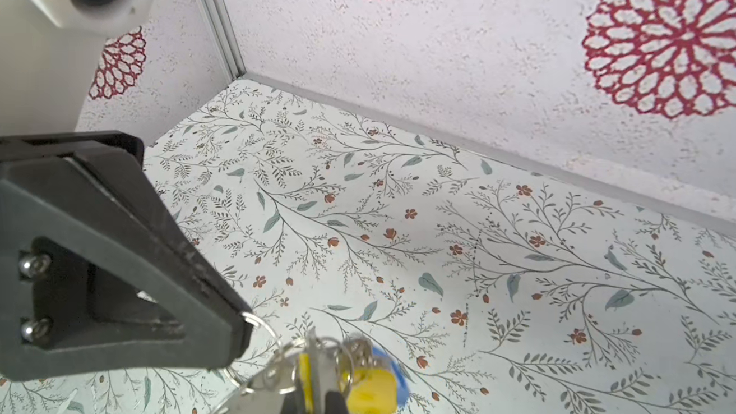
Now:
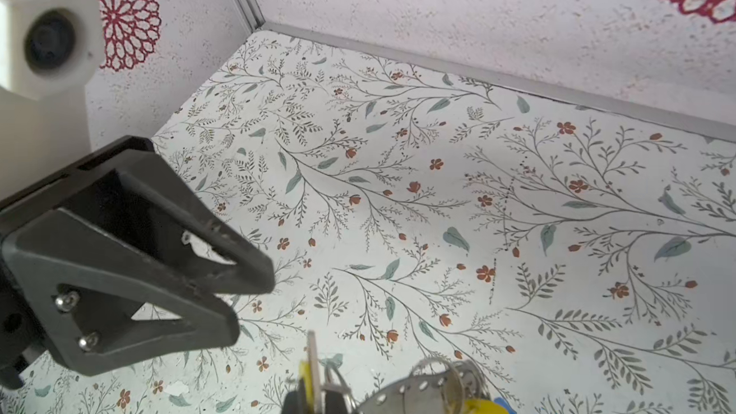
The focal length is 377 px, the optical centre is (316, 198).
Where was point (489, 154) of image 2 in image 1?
[458, 208]
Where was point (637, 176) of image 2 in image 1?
[585, 236]
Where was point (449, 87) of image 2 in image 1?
[421, 147]
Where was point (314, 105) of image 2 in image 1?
[293, 151]
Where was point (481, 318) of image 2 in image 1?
[456, 360]
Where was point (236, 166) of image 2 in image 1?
[212, 203]
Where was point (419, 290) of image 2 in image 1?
[396, 332]
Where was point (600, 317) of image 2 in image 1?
[563, 361]
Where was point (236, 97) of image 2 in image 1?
[215, 137]
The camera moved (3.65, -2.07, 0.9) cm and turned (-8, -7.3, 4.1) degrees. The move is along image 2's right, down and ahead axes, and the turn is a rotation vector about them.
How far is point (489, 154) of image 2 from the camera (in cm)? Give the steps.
Match in image 1: (458, 208)
Lens distortion: small
Corrected for the turn = (458, 208) rotated by (8, 7.3, -4.1) degrees = (516, 141)
Parallax in x = 516 − 489 = 27 px
Pixels from centre = 516 − 316 = 200 px
Depth = (focal length × move right − pixels from centre × move ahead) / parallax = (377 × 3.65 − 200 × 0.9) / 27 = (1376.05 − 180) / 27 = 1196.05 / 27 = 44.3 cm
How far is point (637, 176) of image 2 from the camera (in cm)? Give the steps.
Match in image 1: (585, 236)
Lens distortion: small
Corrected for the turn = (585, 236) rotated by (8, 7.3, -4.1) degrees = (665, 161)
Parallax in x = 665 − 637 = 28 px
Pixels from centre = 665 − 316 = 349 px
Depth = (focal length × move right − pixels from centre × move ahead) / parallax = (377 × 3.65 − 349 × 0.9) / 28 = (1376.05 − 314.1) / 28 = 1061.95 / 28 = 37.9 cm
